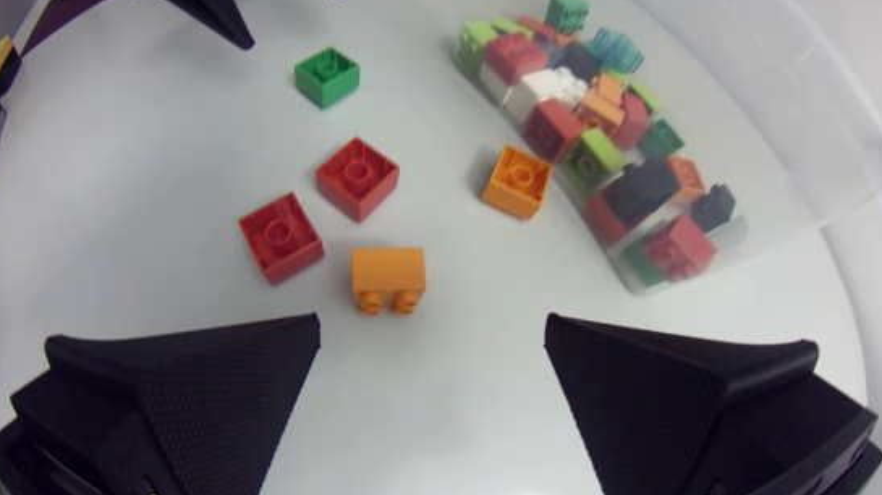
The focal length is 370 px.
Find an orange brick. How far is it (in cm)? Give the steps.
Location: (387, 277)
Opposite edges: (350, 281), (424, 281)
Size in pixels = 424 - 350 = 74 px
Physical size ≈ 3.1 cm
Depth = focal length * physical size / size in pixels = 370 * 3.1 / 74 = 15.5 cm
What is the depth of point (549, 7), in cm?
16.3
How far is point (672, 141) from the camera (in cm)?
13.8
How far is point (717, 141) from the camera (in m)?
0.12
